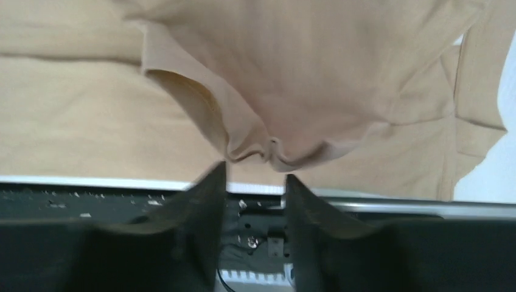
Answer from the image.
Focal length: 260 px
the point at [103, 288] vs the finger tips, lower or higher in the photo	lower
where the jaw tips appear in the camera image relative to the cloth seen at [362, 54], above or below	below
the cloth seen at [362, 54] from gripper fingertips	12.1 cm
